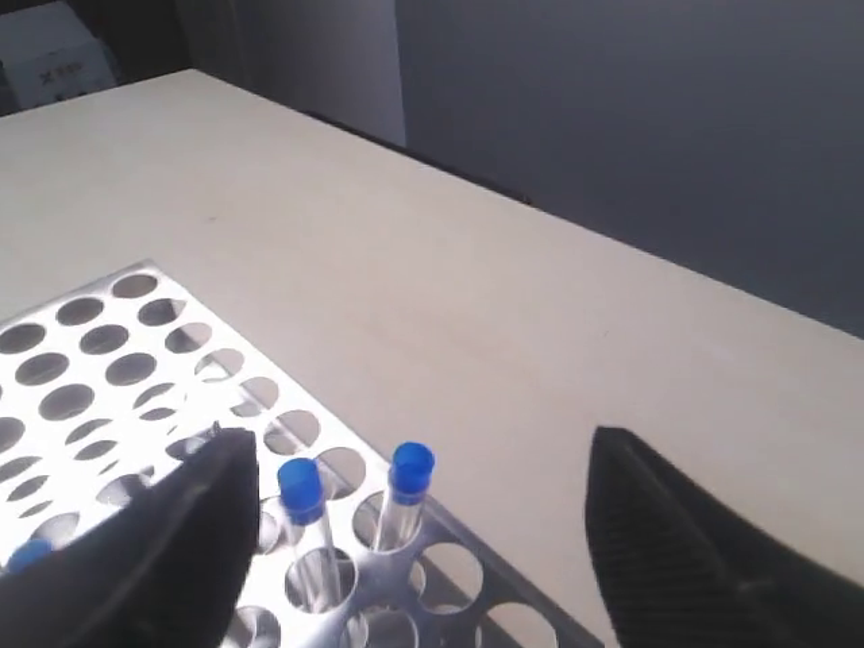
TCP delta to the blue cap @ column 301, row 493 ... 1.3 in to the left / 1.6 in down / 2.0 in forward
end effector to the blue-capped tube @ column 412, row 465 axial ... 2.1 in
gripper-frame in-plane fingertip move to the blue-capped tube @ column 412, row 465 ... 0.2 in to the left / 1.4 in down
